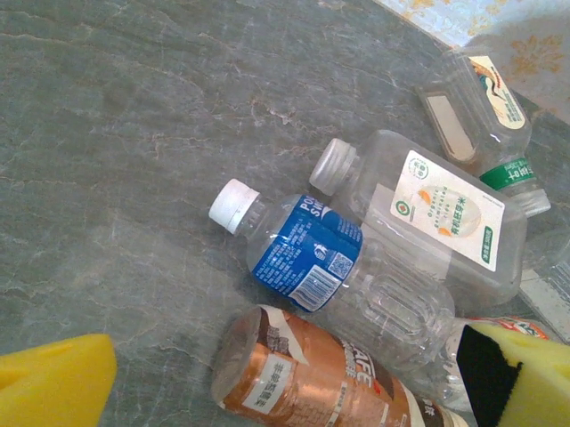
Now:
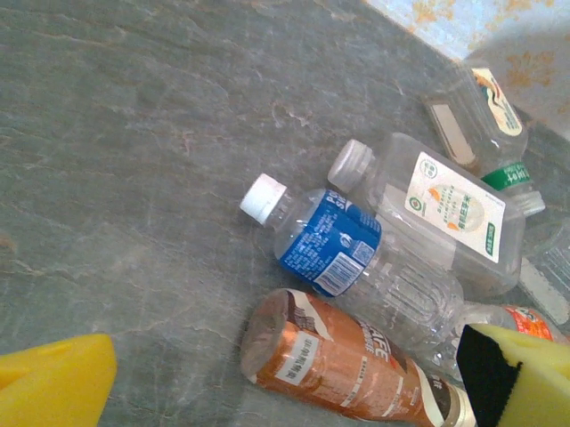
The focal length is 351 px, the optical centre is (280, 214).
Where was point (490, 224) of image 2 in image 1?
[487, 228]
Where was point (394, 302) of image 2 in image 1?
[377, 319]
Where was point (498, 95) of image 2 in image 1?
[498, 85]
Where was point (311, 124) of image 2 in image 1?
[293, 122]
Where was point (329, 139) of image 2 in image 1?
[313, 137]
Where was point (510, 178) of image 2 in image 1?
[512, 175]
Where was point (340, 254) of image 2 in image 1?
[315, 267]
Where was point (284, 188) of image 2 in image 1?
[256, 194]
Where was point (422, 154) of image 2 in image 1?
[411, 152]
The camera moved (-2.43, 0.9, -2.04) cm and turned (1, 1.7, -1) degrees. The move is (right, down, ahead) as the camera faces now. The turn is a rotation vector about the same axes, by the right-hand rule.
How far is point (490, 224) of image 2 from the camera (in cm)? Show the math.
Same point in image 1: (487, 228)
Lens distortion: small
Without the rotation = (487, 228) rotated by (-1, -1.7, 1) degrees = (473, 237)
Shift in x = 473 − 490 = -17 px
Pixels from centre = 473 − 280 = 193 px
Depth = (focal length × move right − pixels from centre × move ahead) ÷ shift = (351 × (-2.43) − 193 × (-2.04)) ÷ (-17) = (-852.93 − (-393.72)) ÷ (-17) = -459.21 ÷ (-17) = 27.0 cm
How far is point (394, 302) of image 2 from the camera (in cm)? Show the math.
Same point in image 1: (377, 319)
Lens distortion: small
Without the rotation = (377, 319) rotated by (-1, -1.7, 1) degrees = (364, 326)
Shift in x = 364 − 394 = -30 px
Pixels from centre = 364 − 280 = 84 px
Depth = (focal length × move right − pixels from centre × move ahead) ÷ shift = (351 × (-2.43) − 84 × (-2.04)) ÷ (-30) = (-852.93 − (-171.36)) ÷ (-30) = -681.57 ÷ (-30) = 22.7 cm
